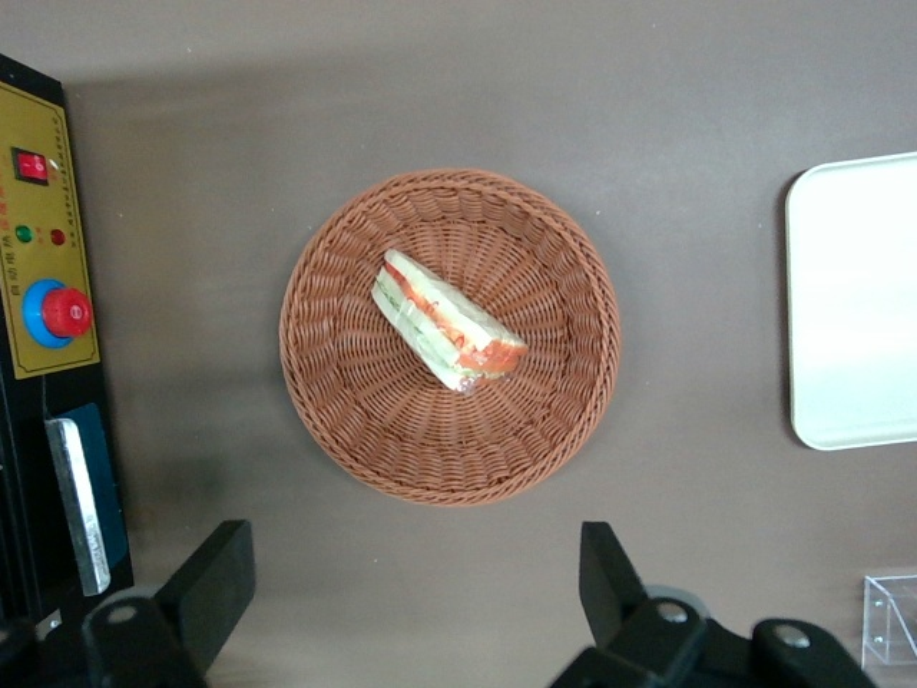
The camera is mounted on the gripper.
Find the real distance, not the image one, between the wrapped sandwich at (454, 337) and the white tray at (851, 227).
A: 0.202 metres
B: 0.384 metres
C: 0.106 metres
B
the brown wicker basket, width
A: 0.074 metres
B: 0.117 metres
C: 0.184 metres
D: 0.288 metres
D
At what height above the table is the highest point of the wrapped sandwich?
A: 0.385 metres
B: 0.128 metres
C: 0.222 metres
B
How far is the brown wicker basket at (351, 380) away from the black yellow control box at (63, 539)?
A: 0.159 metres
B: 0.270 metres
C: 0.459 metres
B
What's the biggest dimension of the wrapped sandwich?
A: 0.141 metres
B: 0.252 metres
A
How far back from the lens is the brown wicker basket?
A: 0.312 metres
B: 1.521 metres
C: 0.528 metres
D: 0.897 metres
C
